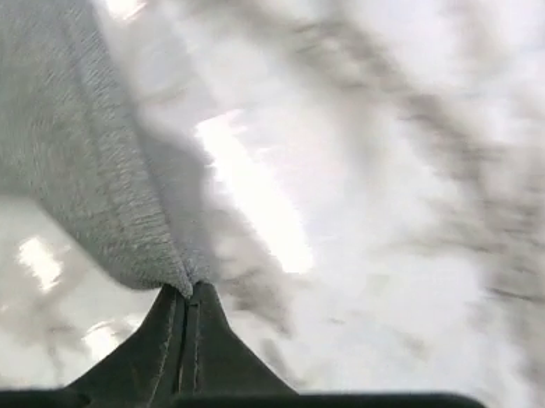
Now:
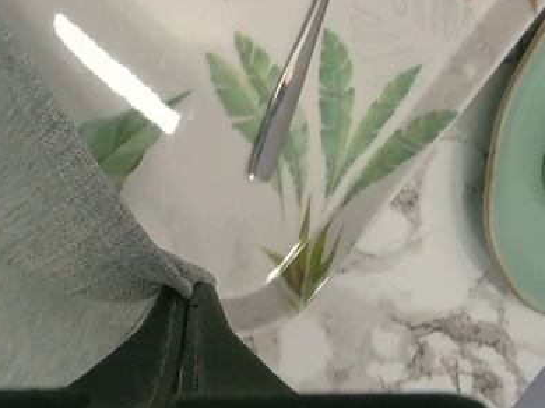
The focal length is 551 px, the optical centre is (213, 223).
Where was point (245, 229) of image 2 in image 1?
out of view
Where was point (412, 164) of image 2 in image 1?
out of view
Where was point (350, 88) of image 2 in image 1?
out of view
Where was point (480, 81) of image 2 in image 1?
out of view
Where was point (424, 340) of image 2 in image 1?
out of view
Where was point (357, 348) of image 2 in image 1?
out of view
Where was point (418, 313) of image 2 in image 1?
out of view
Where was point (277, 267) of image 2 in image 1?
out of view
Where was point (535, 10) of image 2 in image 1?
out of view
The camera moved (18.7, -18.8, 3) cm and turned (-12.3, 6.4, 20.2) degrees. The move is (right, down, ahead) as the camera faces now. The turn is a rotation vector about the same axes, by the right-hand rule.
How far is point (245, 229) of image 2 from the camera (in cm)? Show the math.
Match in image 1: out of view, so can't triangulate
Estimated depth: about 24.2 cm
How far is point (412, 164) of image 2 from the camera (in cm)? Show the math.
Match in image 1: out of view, so can't triangulate
Estimated depth: about 24.4 cm
